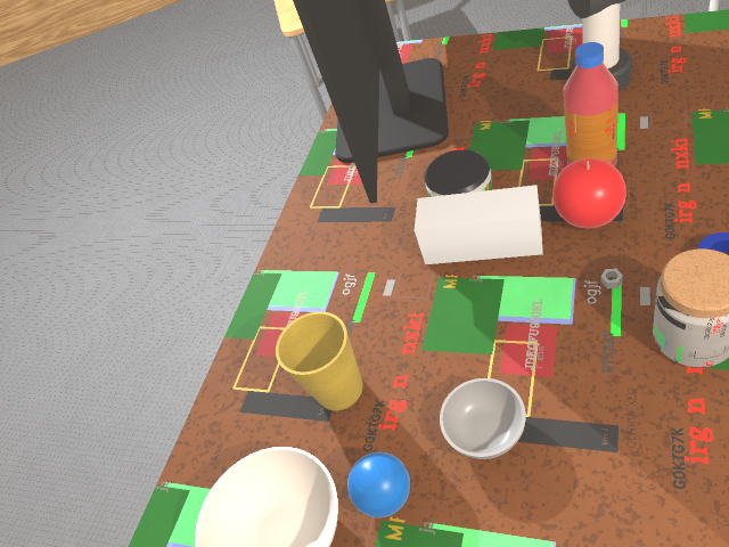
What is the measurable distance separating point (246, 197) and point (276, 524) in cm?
191.3

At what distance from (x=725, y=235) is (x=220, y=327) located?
1.619 meters

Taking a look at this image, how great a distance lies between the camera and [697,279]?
548 millimetres

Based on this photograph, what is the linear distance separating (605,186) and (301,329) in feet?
1.182

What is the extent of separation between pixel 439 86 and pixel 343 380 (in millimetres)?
545

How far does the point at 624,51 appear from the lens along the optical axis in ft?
2.875

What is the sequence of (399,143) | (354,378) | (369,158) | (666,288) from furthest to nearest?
(399,143) → (369,158) → (354,378) → (666,288)

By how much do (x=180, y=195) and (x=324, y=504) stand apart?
212.2 cm

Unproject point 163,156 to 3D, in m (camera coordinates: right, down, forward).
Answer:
(-0.844, -0.491, 2.759)

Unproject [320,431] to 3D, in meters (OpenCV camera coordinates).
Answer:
(-0.045, 0.163, 0.670)

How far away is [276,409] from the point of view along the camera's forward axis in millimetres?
703

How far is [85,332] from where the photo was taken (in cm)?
219.3

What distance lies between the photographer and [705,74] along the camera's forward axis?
0.853 meters

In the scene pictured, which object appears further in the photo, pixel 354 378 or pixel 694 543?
pixel 354 378

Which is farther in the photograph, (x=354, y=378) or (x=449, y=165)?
(x=449, y=165)

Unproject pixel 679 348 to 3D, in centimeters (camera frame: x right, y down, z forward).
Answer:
(29.1, 6.9, 58.0)

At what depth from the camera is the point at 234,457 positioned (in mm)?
680

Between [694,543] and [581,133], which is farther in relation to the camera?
[581,133]

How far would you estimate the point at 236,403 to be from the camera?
0.723 meters

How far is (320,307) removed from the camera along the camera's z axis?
780mm

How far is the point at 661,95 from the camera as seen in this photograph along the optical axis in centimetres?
85.1

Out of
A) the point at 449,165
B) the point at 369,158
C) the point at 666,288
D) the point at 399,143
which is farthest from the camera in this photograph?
the point at 399,143

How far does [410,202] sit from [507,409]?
337 mm
